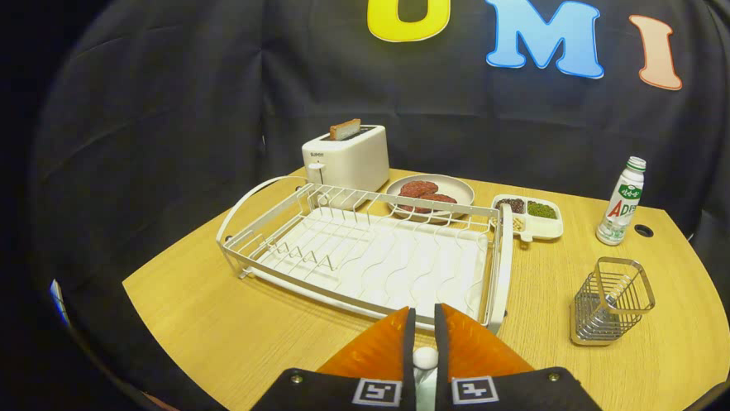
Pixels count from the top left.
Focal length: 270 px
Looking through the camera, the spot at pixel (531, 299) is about 0.290 metres away.
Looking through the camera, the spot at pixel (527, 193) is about 0.594 metres away.
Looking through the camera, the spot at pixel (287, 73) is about 0.864 metres away.
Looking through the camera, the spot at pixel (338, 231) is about 0.499 metres away.
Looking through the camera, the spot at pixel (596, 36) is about 0.382 metres away.
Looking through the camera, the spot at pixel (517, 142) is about 0.653 metres away.
